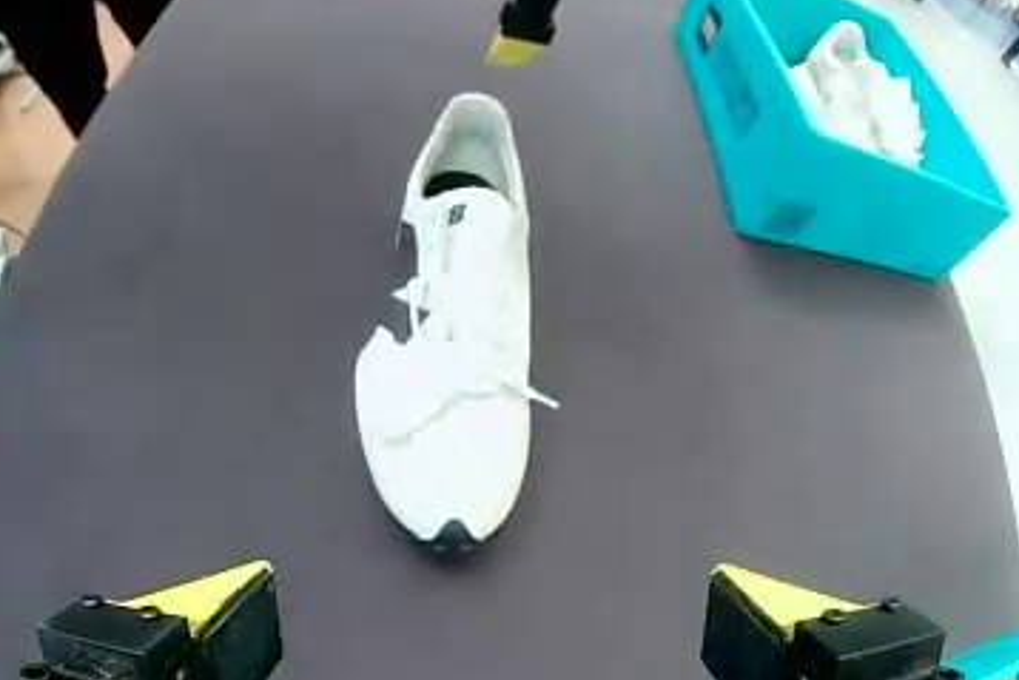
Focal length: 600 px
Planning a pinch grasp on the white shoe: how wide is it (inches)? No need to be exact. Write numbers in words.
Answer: Four inches.
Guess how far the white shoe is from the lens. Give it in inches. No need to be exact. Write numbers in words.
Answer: Thirteen inches.
